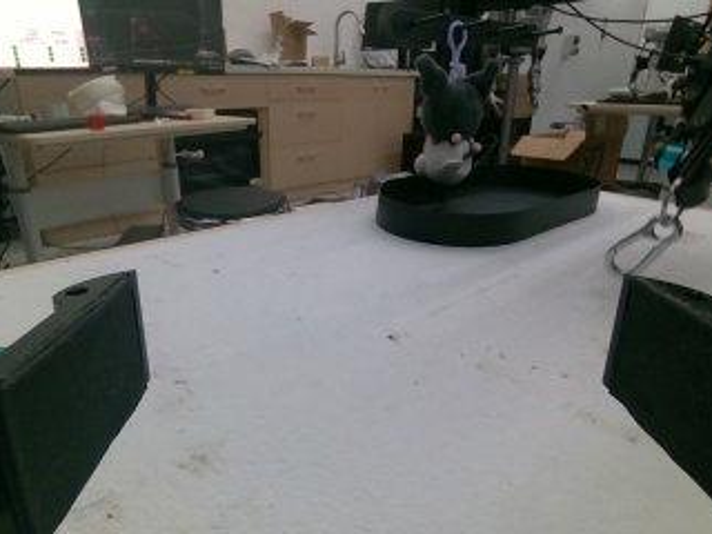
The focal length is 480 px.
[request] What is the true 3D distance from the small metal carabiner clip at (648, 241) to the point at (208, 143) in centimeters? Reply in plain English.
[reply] Estimated: 247.7 centimetres.
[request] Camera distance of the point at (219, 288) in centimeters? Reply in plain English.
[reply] That's 33.1 centimetres.
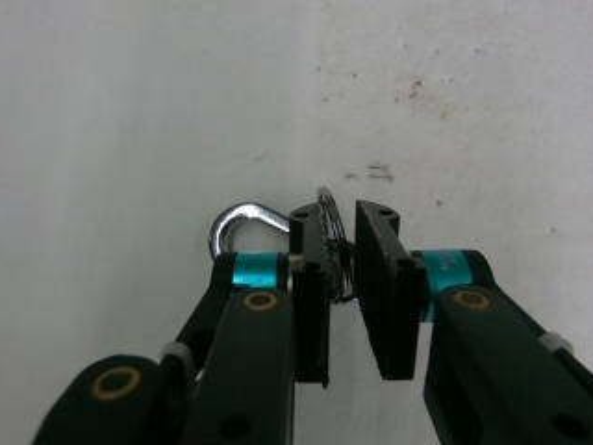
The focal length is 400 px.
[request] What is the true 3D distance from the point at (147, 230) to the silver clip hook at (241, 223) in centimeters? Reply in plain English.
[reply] Estimated: 2.9 centimetres.
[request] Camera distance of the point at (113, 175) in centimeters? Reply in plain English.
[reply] That's 12.7 centimetres.
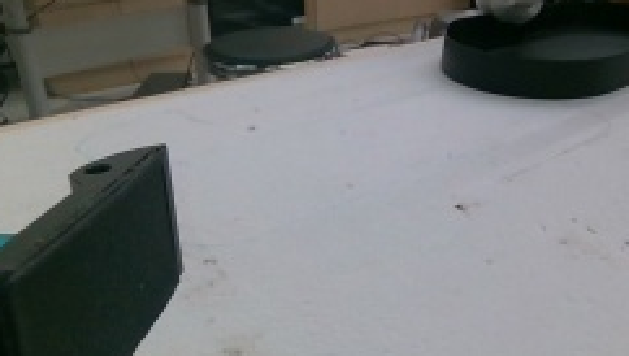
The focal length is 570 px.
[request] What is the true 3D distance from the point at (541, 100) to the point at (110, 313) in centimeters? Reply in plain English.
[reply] Estimated: 37.7 centimetres.
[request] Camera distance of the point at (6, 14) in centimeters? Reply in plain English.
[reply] That's 165.3 centimetres.
